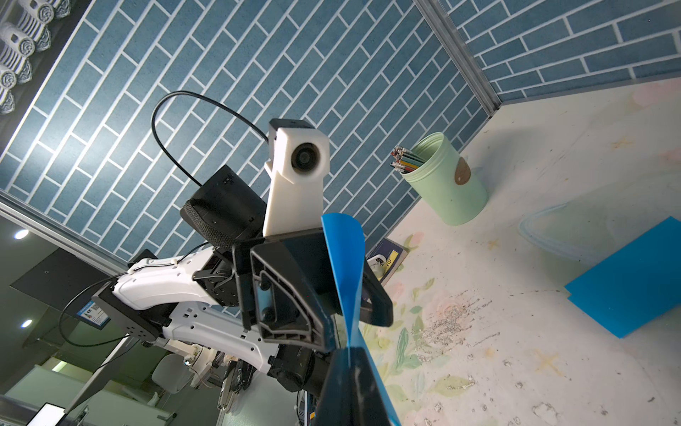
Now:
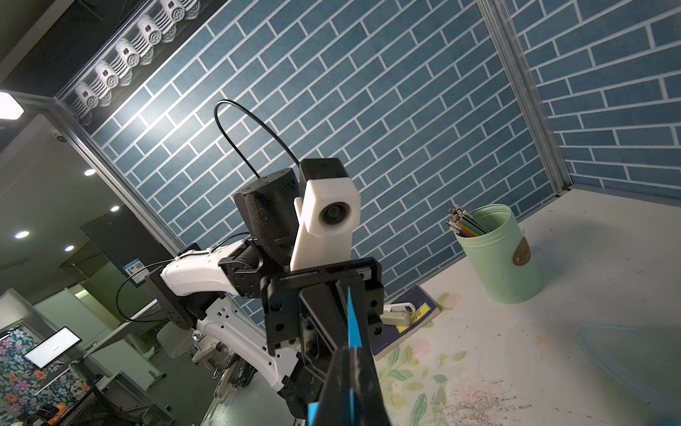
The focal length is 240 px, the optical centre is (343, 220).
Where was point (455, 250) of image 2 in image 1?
[413, 195]
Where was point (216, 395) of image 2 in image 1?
[221, 406]
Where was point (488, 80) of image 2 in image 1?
[403, 18]
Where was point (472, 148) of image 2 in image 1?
[404, 91]
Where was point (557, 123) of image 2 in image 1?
[474, 45]
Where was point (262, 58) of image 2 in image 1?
[161, 44]
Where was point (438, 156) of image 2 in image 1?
[374, 107]
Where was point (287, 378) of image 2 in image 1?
[273, 357]
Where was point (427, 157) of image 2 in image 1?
[363, 111]
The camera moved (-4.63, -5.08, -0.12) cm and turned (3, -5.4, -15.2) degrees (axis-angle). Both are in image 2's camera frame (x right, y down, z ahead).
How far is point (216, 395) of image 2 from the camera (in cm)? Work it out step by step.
Match in image 1: (221, 406)
Lens distortion: small, but non-square pixels can throw off triangulation
Estimated depth ≈ 80.1 cm
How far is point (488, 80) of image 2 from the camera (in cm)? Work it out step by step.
Match in image 1: (403, 18)
Lens distortion: small, but non-square pixels can throw off triangulation
Estimated depth ≈ 61.8 cm
